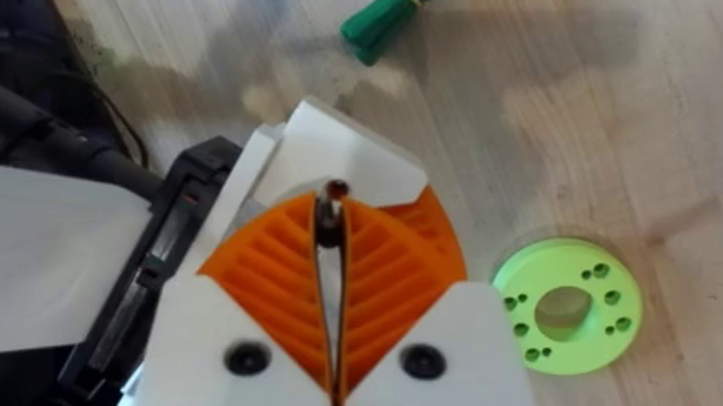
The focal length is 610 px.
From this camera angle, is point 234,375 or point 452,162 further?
point 452,162

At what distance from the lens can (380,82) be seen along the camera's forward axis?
37.7cm

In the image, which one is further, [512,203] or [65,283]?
[512,203]

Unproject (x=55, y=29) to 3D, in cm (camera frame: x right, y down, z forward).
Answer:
(-19.6, -11.2, 37.8)

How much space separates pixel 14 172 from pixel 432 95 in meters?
0.26

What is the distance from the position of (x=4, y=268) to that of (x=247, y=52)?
0.24 metres

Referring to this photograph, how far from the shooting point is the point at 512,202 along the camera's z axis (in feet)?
1.27

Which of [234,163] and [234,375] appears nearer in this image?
[234,375]

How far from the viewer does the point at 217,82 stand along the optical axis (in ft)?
1.27

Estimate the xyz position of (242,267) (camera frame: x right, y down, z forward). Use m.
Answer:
(-0.029, 0.015, 0.144)

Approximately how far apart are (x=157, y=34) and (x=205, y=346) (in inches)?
12.41

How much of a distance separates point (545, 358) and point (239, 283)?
0.996 ft

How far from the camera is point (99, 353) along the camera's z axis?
0.21 m

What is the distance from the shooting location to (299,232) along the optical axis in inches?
6.14

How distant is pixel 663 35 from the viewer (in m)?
0.36

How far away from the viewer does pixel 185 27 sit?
14.95 inches

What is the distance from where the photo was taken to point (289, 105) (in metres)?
0.39
